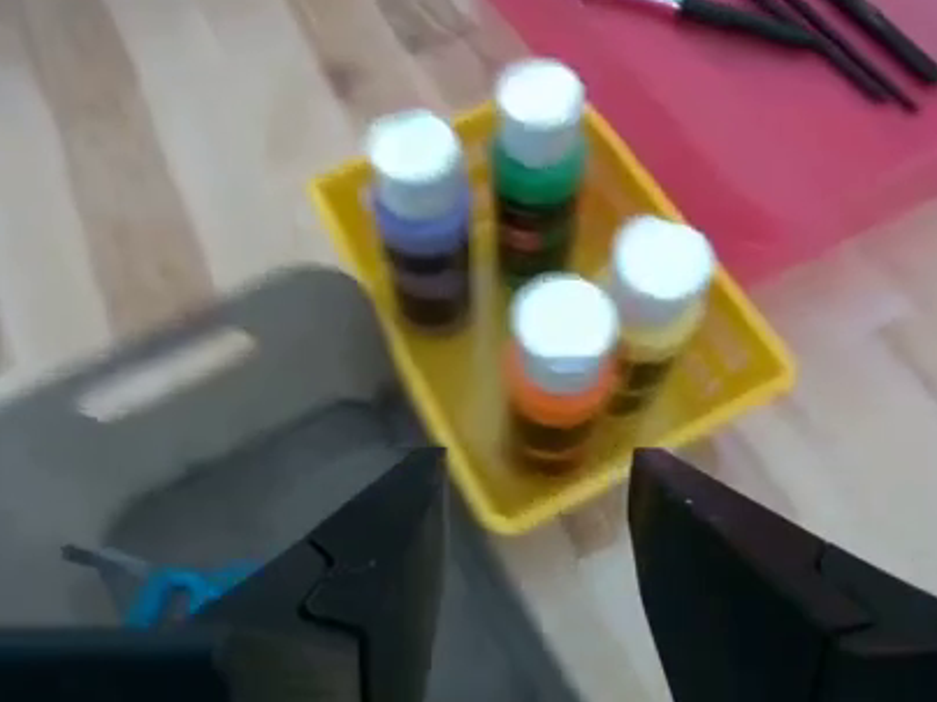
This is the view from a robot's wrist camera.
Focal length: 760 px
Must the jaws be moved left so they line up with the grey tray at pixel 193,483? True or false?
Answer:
true
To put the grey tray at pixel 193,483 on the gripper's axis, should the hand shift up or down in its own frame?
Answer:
The gripper should go down.
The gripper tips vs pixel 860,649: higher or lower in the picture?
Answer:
In the picture, the gripper tips appear higher than pixel 860,649.
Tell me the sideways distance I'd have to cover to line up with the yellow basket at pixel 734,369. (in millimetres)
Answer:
Just about 82 mm right.
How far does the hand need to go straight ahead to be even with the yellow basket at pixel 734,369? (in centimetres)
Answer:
15.1 cm from the fingertips.
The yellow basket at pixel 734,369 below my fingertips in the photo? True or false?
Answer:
False.
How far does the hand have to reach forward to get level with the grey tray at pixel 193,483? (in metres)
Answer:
0.159 m more.
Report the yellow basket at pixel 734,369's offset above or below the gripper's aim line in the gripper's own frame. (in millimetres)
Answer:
Move the gripper 45 mm down.
